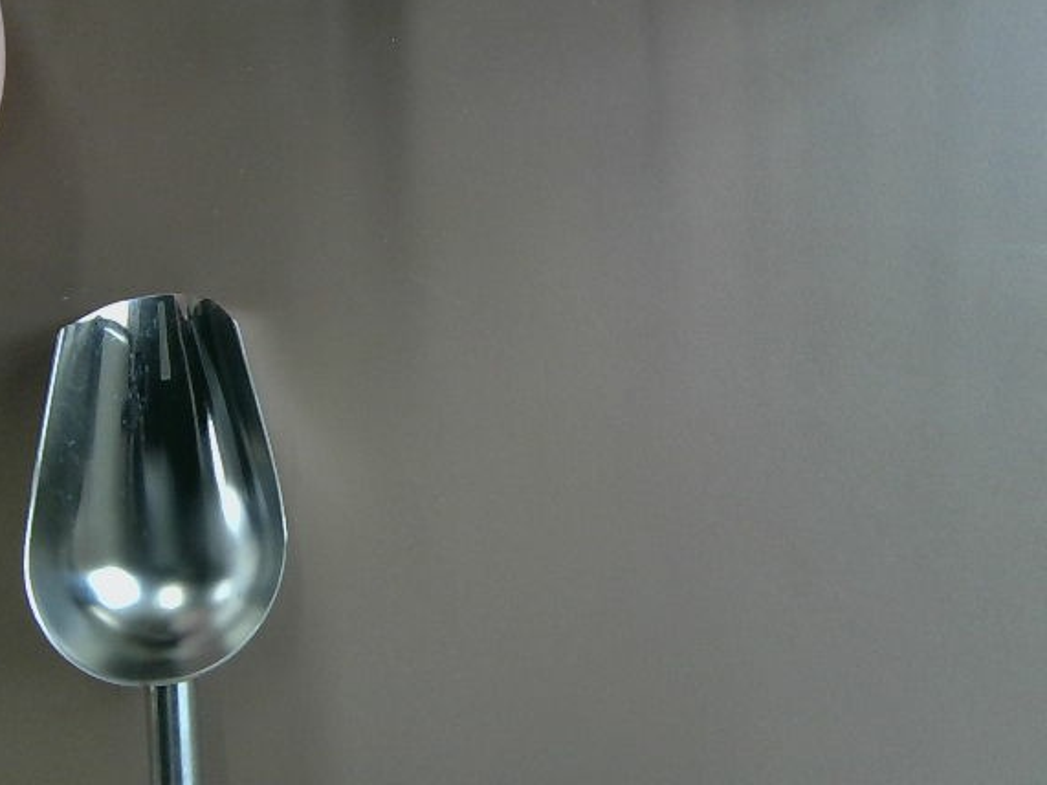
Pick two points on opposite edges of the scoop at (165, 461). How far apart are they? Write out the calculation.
True size: about 15.3 cm
Opposite edges: (137, 685), (187, 298)
Apparent size = sqrt((187 - 137)^2 + (685 - 298)^2) = 390 px
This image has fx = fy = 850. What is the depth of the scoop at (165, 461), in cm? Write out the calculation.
Depth = focal length * true size / apparent size = 850 * 15.3 / 390 = 33.3 cm
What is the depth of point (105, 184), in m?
0.358
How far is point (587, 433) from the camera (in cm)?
37.4
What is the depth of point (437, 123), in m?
0.365
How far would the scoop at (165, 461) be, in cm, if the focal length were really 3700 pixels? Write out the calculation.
Depth = focal length * true size / apparent size = 3700 * 15.3 / 390 = 145.2 cm
